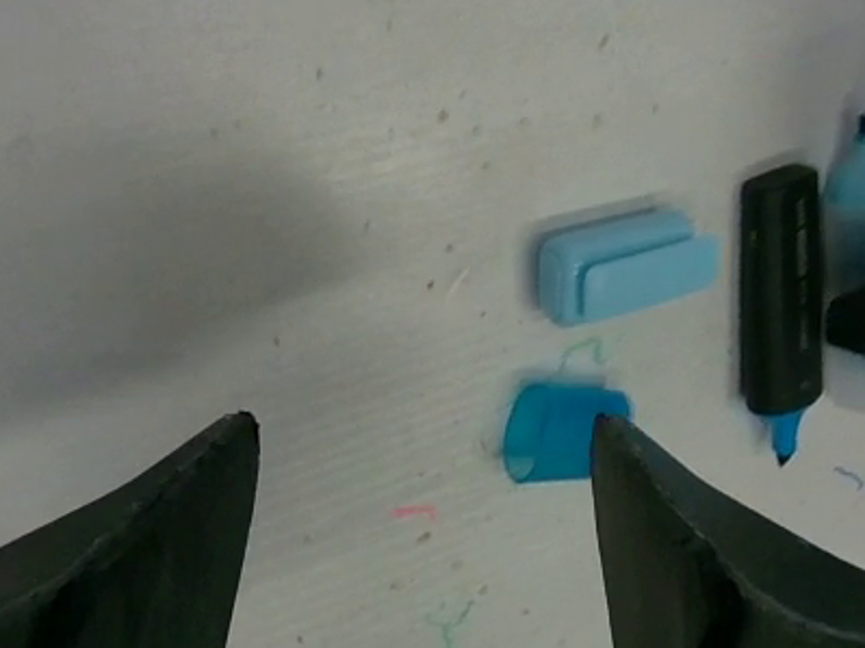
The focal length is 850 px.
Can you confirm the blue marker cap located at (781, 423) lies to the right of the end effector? yes
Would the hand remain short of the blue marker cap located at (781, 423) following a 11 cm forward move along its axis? no
